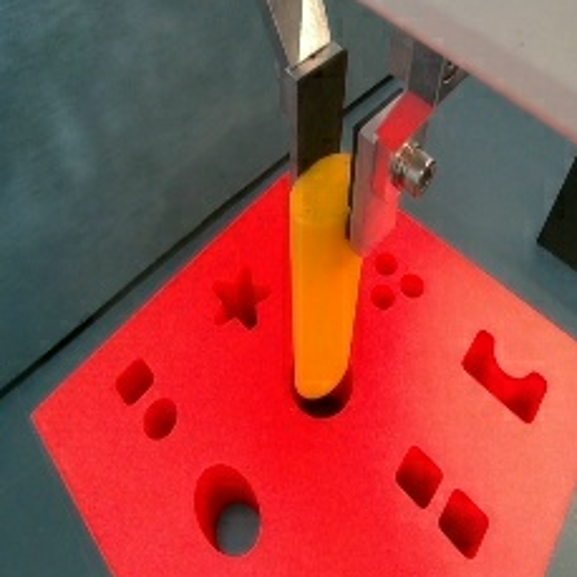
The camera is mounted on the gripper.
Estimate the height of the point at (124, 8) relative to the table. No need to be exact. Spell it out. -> Eleven centimetres
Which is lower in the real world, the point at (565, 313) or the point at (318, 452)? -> The point at (565, 313)
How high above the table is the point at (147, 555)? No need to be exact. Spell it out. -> Five centimetres
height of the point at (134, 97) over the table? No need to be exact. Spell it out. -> Seven centimetres
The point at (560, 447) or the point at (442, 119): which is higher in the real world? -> The point at (560, 447)
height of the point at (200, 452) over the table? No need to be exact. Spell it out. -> Five centimetres
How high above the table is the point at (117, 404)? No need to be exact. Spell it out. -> Five centimetres
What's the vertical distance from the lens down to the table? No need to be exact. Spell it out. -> Twenty-five centimetres
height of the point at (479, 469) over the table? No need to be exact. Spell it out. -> Five centimetres
